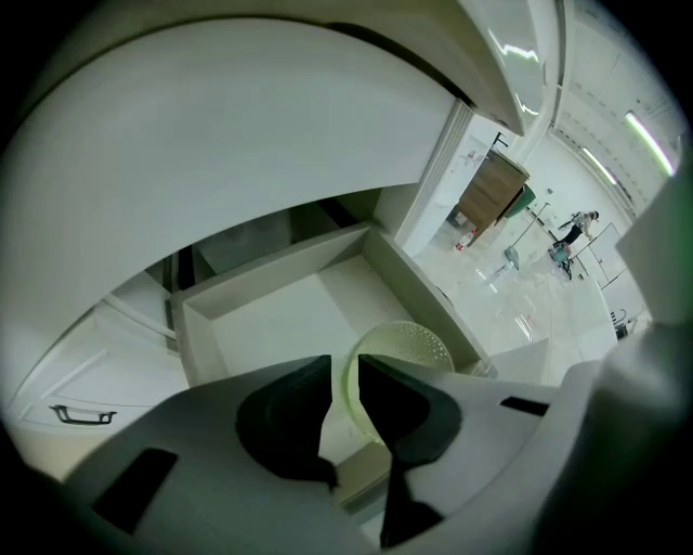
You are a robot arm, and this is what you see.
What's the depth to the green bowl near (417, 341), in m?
0.127
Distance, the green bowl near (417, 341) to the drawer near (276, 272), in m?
0.155
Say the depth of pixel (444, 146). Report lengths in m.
0.117
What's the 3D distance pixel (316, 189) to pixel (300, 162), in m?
0.021
